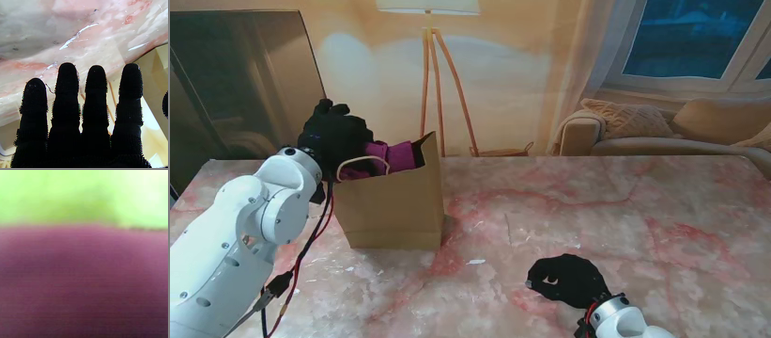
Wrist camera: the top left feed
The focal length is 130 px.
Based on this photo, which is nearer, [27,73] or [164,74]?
[27,73]

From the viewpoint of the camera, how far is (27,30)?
0.086 meters

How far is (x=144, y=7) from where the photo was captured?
11.5cm

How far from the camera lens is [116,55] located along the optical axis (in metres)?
0.225

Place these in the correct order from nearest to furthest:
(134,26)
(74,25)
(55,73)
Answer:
1. (74,25)
2. (134,26)
3. (55,73)

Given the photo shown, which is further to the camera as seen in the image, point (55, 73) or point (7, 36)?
point (55, 73)

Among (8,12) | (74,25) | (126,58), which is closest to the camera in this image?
(8,12)

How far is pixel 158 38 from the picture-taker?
0.761 ft

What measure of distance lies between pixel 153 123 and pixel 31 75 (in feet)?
2.425

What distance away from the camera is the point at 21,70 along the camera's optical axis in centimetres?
13.3

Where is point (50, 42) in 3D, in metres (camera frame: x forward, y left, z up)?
(0.108, 0.027, 0.034)

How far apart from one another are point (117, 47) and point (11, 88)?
154mm

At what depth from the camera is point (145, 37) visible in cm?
19.6

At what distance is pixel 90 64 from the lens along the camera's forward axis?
0.209 m

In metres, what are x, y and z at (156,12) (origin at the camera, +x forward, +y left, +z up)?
(0.132, -0.078, 0.077)

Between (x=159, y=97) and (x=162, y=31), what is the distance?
18.0 centimetres

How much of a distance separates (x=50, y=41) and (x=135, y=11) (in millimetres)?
82

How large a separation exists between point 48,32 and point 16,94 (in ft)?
0.435

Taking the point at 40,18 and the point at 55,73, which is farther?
the point at 55,73

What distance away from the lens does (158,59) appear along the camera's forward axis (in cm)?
28.5

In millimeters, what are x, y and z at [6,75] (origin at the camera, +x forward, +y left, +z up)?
(130, 75, 9)

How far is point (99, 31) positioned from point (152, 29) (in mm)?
103

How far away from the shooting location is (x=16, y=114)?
13.68 inches
